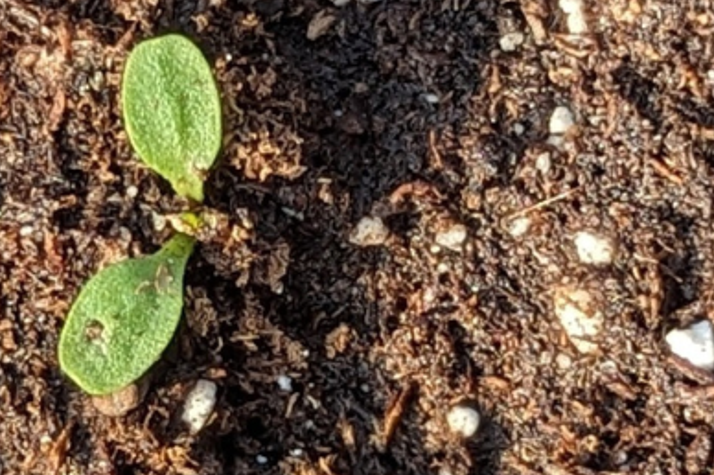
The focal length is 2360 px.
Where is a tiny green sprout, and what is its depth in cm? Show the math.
Location: (151, 278)
Edge pixels: (105, 391), (192, 45)
Span in the image = sqrt((192 - 105)**2 + (391 - 45)**2) = 357 px
True span ~ 1.2 cm
Depth = focal length * true span / span in the image = 2360 * 1.2 / 357 = 7.9 cm
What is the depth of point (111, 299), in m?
0.083
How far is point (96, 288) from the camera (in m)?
0.083
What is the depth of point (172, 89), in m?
0.082
